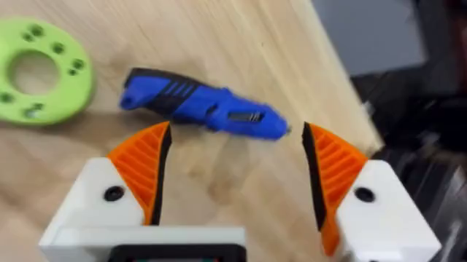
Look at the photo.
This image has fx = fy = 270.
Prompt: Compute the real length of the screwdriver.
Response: 0.206 m

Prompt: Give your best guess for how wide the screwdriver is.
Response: 0.046 m

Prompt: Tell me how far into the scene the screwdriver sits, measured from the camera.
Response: 0.293 m

